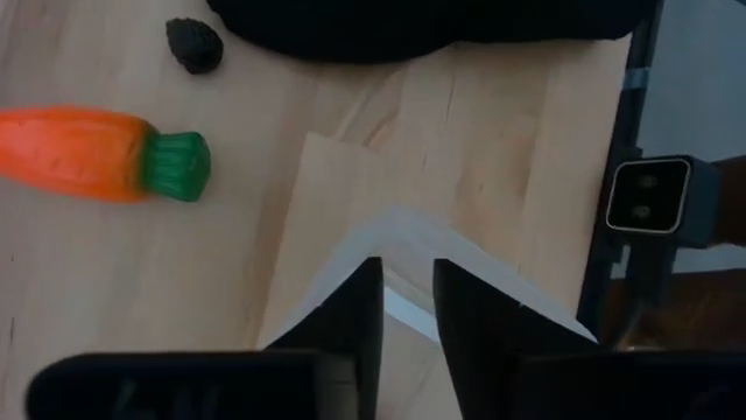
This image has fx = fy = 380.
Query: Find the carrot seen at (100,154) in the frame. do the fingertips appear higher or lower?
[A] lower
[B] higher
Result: A
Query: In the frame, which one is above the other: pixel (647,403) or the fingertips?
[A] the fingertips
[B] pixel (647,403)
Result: A
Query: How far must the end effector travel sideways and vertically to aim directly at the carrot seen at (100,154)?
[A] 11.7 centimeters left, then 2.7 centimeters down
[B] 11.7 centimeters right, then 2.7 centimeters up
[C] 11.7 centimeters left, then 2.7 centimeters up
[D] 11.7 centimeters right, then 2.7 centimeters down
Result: C
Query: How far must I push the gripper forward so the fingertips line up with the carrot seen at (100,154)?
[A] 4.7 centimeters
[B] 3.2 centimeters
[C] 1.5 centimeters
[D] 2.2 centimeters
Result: A
